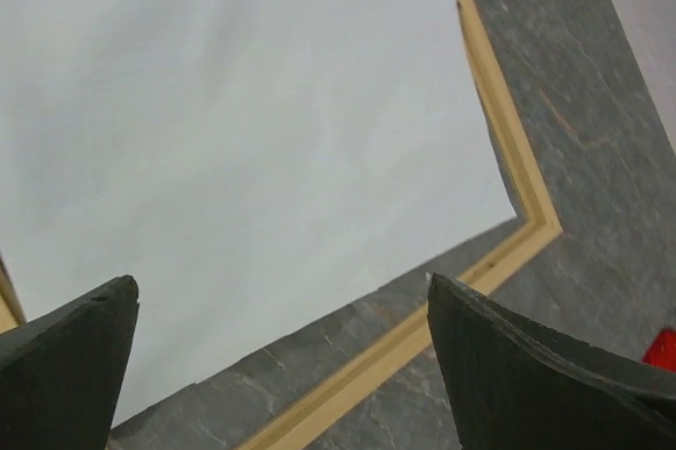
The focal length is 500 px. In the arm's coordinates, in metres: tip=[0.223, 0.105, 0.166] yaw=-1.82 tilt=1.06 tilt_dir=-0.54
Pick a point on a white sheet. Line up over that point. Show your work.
White sheet: pixel (210, 98)
Where the gripper would land: (160, 282)
Error right in the image: about 0.029 m
Error up in the image: about 0.114 m
Image right, in the arm's axes = (cos(yaw), sin(yaw)) = (cos(-1.82), sin(-1.82)) = (-0.247, -0.969)
Image up, in the arm's axes = (-sin(yaw), cos(yaw)) = (0.969, -0.247)
Move = error right * image right + error up * image up = 0.029 * (-0.247, -0.969) + 0.114 * (0.969, -0.247) = (0.103, -0.056) m
New position = tip + move = (0.223, 0.105) + (0.103, -0.056) = (0.326, 0.049) m
Distance to move = sqrt(0.103^2 + (-0.056)^2) = 0.117 m
Lined up to begin with (within 0.02 m)? 0.117 >= 0.02, so no
